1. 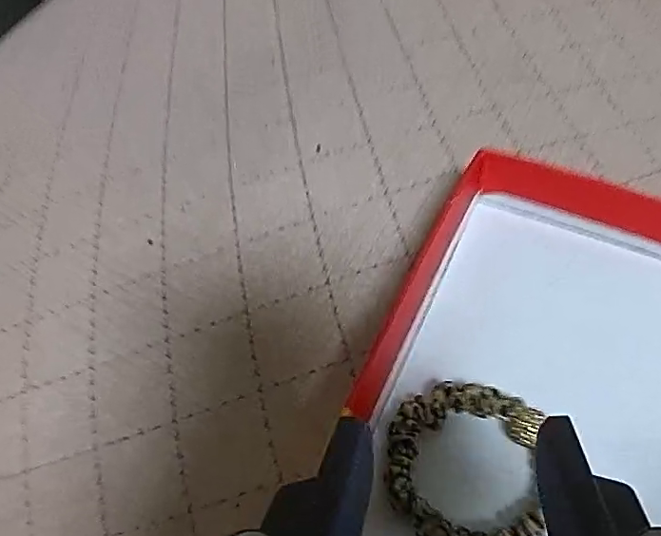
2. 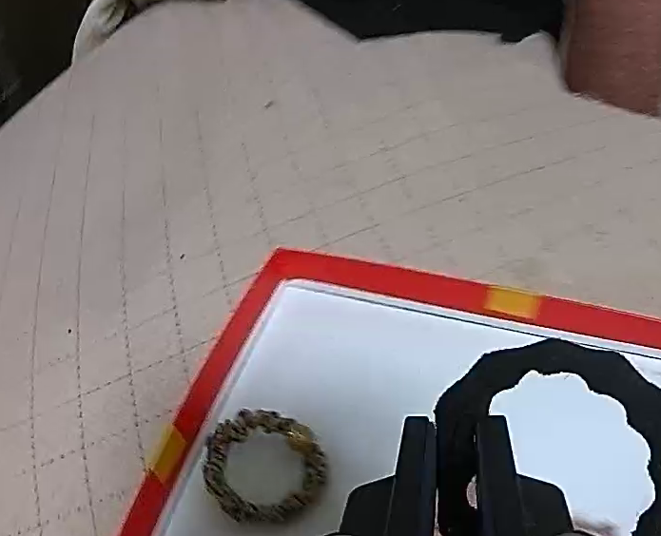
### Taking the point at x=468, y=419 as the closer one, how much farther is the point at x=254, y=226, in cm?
27.9 cm

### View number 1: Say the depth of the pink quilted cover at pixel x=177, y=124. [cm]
31.0 cm

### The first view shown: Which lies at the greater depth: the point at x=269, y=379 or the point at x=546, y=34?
the point at x=546, y=34

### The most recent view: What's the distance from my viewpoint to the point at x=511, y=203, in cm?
39.2 cm

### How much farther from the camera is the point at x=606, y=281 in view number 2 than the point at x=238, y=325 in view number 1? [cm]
10.5 cm

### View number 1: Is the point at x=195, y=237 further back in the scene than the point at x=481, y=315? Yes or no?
yes

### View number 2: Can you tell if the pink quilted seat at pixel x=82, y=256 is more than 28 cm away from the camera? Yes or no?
yes

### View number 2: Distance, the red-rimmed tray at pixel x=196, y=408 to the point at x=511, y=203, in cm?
25.1 cm

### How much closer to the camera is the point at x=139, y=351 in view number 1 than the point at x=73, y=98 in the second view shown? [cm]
35.2 cm

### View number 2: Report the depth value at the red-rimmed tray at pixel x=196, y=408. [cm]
28.0 cm

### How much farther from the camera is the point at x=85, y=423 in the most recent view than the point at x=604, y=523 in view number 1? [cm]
23.1 cm

